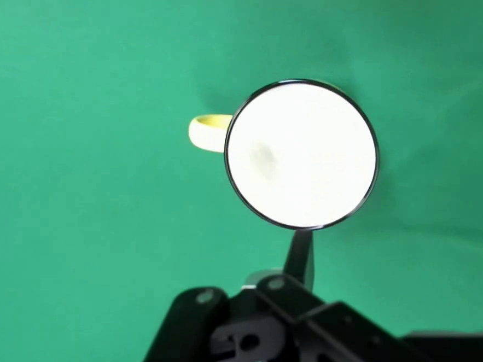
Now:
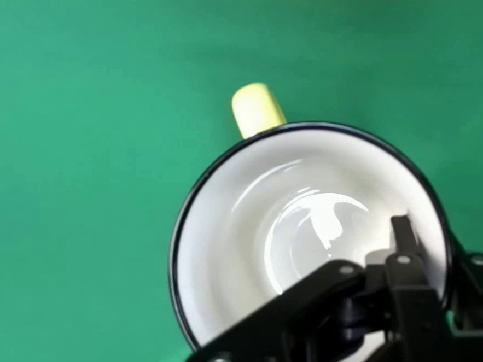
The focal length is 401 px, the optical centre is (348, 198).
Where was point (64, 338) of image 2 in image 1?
[124, 299]
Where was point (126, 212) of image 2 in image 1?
[170, 195]
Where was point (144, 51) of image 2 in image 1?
[182, 70]
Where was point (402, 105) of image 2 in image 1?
[381, 102]
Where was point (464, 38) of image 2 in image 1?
[427, 46]
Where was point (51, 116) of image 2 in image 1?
[115, 122]
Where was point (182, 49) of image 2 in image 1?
[209, 67]
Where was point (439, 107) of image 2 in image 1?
[411, 102]
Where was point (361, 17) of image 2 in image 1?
[344, 35]
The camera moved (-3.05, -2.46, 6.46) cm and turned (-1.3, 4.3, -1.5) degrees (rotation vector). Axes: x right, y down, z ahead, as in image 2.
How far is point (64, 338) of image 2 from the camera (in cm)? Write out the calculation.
In image 1: (124, 299)
Lens distortion: small
Without the rotation = (124, 299) rotated by (1.3, -4.3, 1.5) degrees = (81, 287)
Shift in y = 287 − 338 = -51 px
Pixels from centre = 287 − 198 = 89 px
Depth = (focal length × move down − pixels from centre × move ahead) / shift = (401 × (-2.46) − 89 × 6.46) / (-51) = (-986.46 − 574.94) / (-51) = -1561.4 / (-51) = 30.6 cm
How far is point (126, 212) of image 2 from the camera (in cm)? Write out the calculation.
In image 1: (170, 195)
Lens distortion: small
Without the rotation = (170, 195) rotated by (1.3, -4.3, 1.5) degrees = (133, 180)
Shift in y = 180 − 212 = -32 px
Pixels from centre = 180 − 198 = -18 px
Depth = (focal length × move down − pixels from centre × move ahead) / shift = (401 × (-2.46) − (-18) × 6.46) / (-32) = (-986.46 − (-116.28)) / (-32) = -870.18 / (-32) = 27.2 cm
